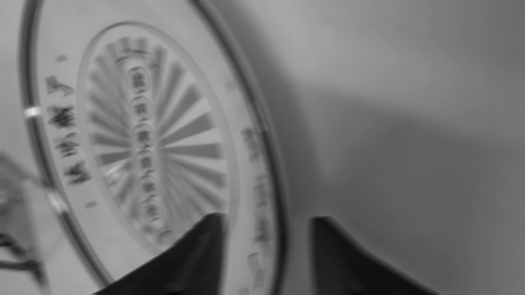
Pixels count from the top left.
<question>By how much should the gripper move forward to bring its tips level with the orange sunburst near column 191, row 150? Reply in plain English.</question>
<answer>Close to 0.054 meters.</answer>
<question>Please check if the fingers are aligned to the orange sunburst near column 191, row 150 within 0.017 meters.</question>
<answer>no</answer>
